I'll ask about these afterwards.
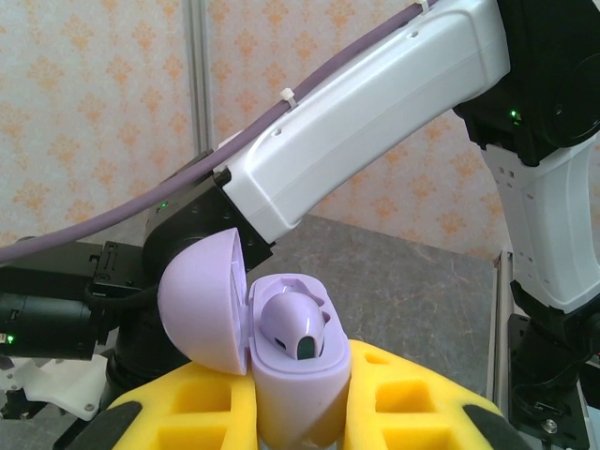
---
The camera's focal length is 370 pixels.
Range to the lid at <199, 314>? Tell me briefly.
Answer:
6.5 centimetres.
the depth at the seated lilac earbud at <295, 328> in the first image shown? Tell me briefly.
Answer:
Approximately 6.8 centimetres.
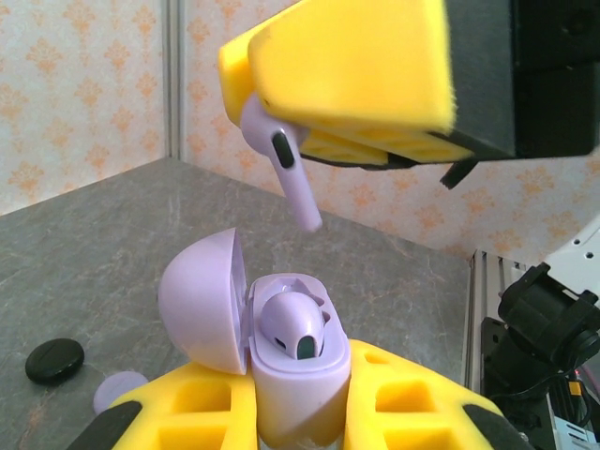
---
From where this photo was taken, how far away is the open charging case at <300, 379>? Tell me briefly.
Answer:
6.4 centimetres or so.
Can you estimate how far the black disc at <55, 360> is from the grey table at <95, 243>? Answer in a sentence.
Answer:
It comes to 23.2 centimetres.
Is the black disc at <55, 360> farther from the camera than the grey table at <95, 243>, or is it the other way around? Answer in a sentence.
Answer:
I think the grey table.
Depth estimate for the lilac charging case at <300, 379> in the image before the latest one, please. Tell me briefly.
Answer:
Maybe 6.4 centimetres.
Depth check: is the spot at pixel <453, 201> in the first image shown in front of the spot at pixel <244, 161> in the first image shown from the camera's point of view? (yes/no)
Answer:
No
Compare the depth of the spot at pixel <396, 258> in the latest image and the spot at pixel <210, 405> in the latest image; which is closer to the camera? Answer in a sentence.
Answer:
The spot at pixel <210, 405> in the latest image is closer to the camera.
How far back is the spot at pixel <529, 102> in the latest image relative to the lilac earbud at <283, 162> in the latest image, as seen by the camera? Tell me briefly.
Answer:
3.0 centimetres, approximately.
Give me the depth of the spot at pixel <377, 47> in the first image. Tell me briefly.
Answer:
Roughly 20.9 centimetres.
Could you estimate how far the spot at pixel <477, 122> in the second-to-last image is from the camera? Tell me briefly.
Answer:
28.2 centimetres, roughly.
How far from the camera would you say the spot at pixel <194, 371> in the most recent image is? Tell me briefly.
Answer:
Roughly 7.1 centimetres from the viewpoint.
